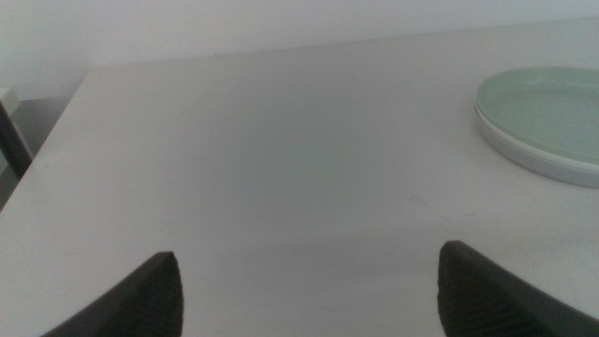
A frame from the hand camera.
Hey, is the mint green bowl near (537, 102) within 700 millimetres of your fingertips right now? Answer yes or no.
Yes.

